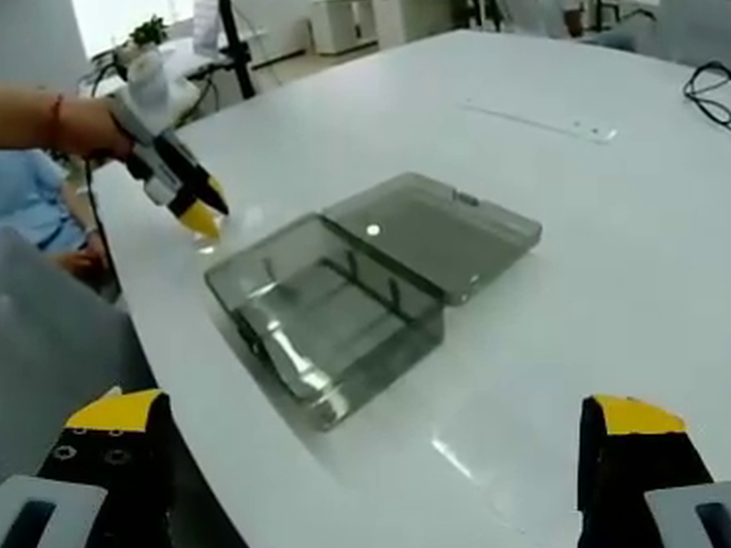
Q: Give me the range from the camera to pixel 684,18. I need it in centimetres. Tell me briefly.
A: Close to 65.7 centimeters.
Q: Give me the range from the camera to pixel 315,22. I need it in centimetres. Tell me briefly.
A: Close to 427.6 centimeters.
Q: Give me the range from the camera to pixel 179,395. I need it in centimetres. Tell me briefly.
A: Close to 28.8 centimeters.
